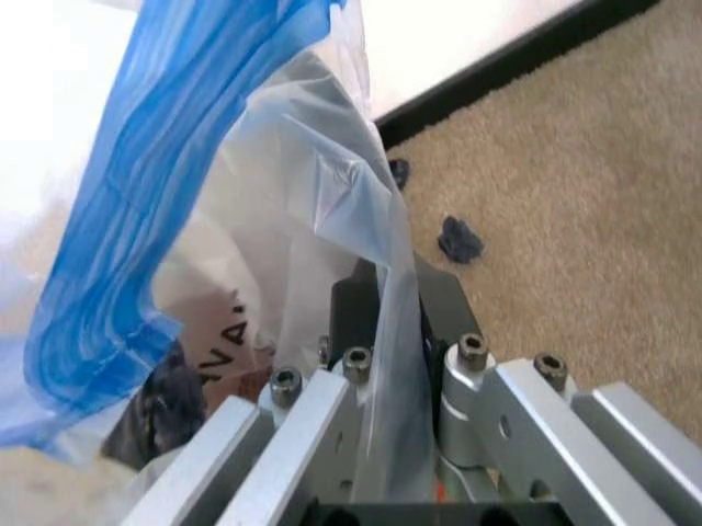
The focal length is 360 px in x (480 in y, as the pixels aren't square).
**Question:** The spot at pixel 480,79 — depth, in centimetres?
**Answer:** 49.6 cm

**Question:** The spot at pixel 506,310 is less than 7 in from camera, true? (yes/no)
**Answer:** no

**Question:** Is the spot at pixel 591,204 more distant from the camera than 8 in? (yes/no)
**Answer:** yes

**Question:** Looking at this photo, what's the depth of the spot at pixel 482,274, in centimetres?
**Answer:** 43.3 cm

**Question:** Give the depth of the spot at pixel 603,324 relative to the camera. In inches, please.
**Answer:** 14.2 in

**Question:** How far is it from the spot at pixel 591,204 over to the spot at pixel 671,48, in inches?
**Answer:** 7.2 in

